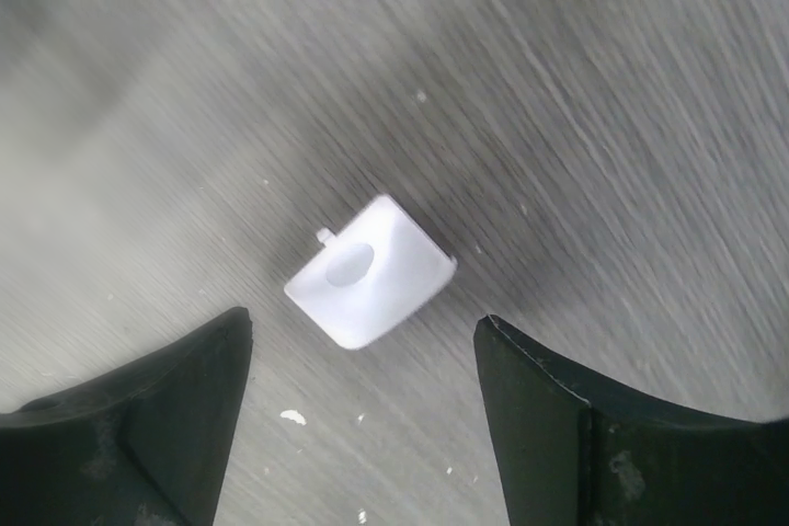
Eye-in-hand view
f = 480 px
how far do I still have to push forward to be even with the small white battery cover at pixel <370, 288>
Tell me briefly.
About 0.011 m along the axis.

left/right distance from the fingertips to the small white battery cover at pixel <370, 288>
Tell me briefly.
Approximately 0.003 m right.

